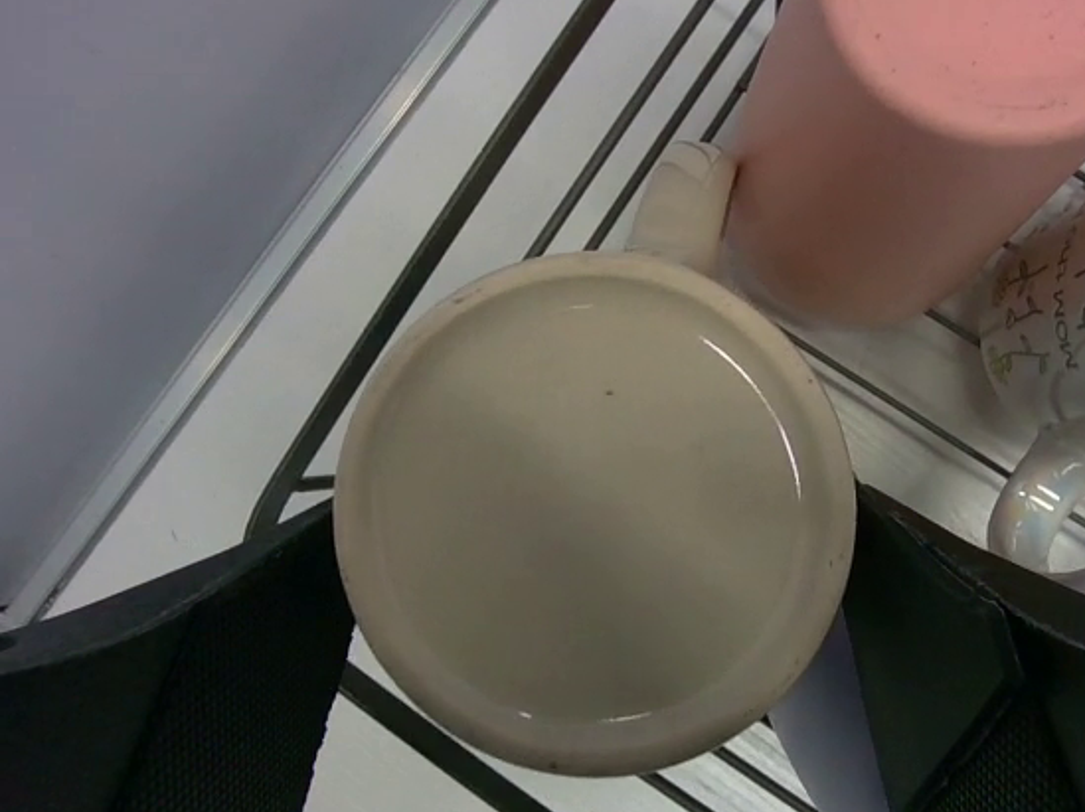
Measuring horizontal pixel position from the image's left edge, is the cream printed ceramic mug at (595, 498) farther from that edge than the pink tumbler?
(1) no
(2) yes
(1) no
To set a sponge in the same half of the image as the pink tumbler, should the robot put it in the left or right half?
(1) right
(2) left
(1) right
